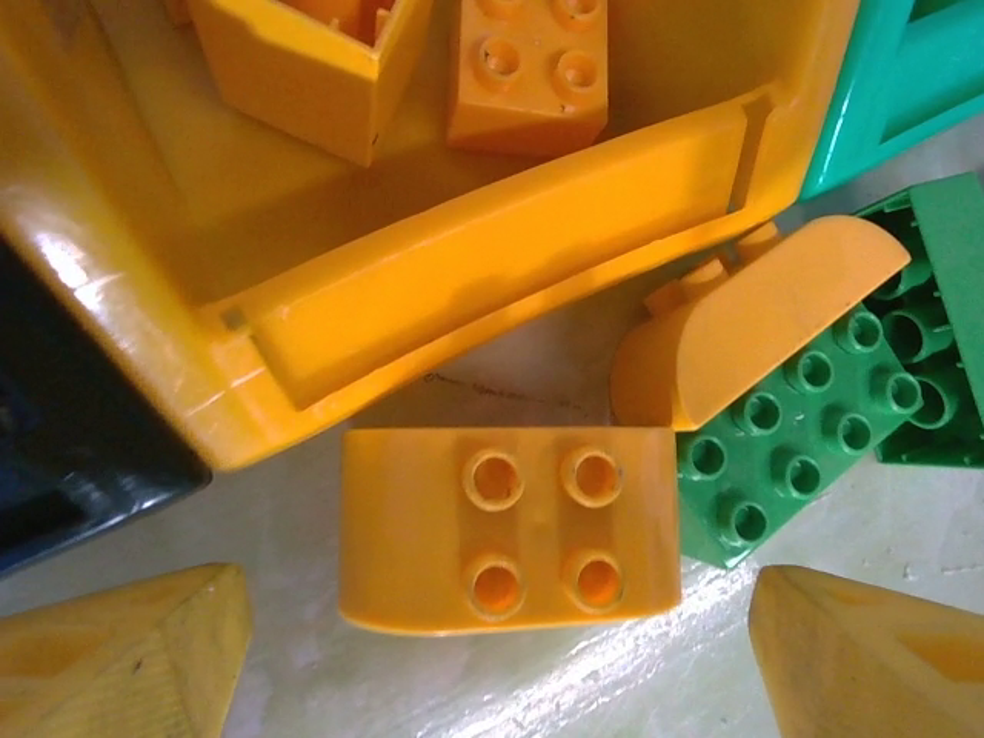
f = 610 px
To line the orange four-stud lego near (x=508, y=531) up horizontally with the curved orange lego near (x=754, y=315) in the image, which way should it slide, right or left?
A: left
B: right

B: right

After turning the printed photo 360 degrees, which side of the orange four-stud lego near (x=508, y=531) is the curved orange lego near (x=754, y=315) on, left or right?
A: left
B: right

B: right

